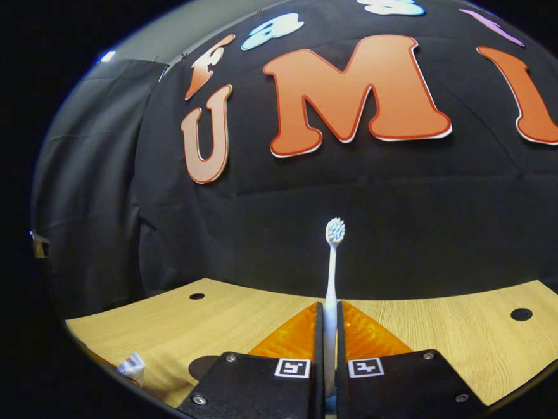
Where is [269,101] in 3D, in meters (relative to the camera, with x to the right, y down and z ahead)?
(-0.036, -0.273, 0.399)

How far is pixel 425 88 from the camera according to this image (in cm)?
22.3

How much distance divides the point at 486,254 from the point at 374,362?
0.389 meters

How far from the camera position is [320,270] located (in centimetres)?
43.4

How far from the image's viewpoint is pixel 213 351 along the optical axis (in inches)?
11.29

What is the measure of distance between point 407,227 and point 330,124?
0.259m

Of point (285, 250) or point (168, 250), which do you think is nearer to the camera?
point (285, 250)

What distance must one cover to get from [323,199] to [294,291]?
29.8cm

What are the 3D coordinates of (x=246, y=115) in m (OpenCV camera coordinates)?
(-0.090, -0.254, 0.442)

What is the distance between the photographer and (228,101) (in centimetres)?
46.9

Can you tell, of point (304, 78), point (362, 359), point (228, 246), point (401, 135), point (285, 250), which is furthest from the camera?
point (228, 246)

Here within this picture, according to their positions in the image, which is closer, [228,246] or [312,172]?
[312,172]

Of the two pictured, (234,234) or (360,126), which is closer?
(360,126)

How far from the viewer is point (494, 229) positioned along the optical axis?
0.672 ft

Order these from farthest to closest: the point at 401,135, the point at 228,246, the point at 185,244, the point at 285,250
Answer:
the point at 185,244, the point at 228,246, the point at 285,250, the point at 401,135

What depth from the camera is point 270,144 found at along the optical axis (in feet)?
1.381

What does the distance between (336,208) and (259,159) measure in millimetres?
211

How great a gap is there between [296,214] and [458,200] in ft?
1.064

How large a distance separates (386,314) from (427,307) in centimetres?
9.5

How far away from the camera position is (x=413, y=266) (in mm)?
315

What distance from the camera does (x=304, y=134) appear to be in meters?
0.372

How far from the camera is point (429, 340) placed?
0.197 metres

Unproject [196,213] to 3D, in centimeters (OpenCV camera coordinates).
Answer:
(-28.0, 1.4, 64.1)
